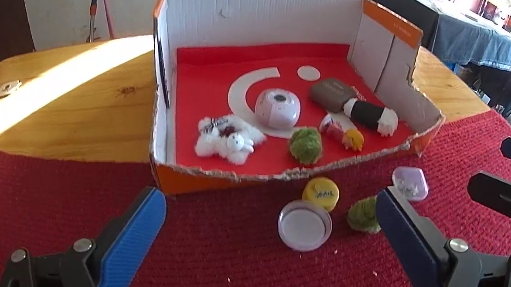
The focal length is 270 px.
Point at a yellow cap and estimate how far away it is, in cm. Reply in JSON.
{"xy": [321, 194], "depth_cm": 21.1}
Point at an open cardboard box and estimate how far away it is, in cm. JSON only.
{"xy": [252, 4], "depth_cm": 33.3}
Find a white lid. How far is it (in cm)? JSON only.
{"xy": [304, 225], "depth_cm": 19.7}
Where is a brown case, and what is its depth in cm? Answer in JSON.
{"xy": [328, 93], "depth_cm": 31.5}
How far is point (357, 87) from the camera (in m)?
0.363
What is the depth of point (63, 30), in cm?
109.9
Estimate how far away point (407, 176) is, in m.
0.231
